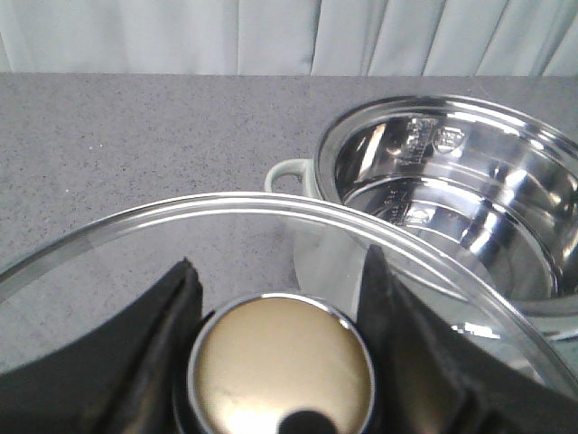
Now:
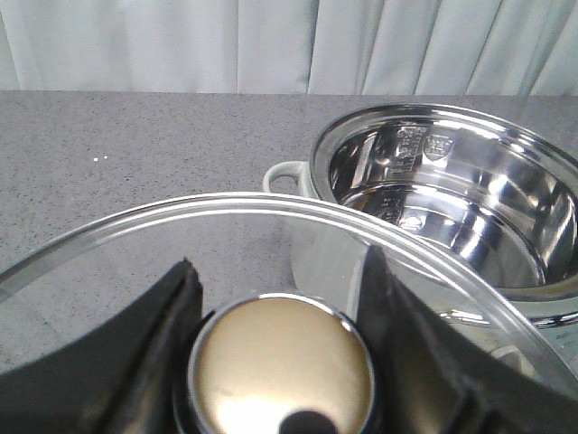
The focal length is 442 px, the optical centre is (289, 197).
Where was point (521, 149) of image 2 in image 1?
[541, 146]
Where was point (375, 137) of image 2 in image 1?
[383, 130]
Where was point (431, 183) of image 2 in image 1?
[441, 176]
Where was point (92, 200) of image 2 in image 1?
[87, 192]
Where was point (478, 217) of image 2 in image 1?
[490, 213]
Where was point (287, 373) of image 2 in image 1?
moved
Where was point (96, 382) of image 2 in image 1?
on the gripper
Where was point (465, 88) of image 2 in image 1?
[476, 68]
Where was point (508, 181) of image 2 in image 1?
[527, 175]
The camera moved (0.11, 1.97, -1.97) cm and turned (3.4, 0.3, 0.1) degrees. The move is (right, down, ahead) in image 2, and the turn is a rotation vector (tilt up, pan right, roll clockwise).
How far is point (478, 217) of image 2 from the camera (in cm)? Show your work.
Match in image 1: (490, 213)
Lens distortion: small
Without the rotation = (490, 213) rotated by (-3.4, -0.3, -0.1) degrees = (488, 239)
Parallax in y = 239 - 217 = 22 px
Pixels from centre = 239 - 197 = 42 px
Depth = (focal length * move down - pixels from centre * move ahead) / parallax = (442 * 1.97 - 42 * (-1.97)) / 22 = (870.74 - (-82.74)) / 22 = 953.48 / 22 = 43.3 cm
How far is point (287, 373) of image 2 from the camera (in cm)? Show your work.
Match in image 1: it moved, so can't triangulate
Depth ≈ 9.2 cm
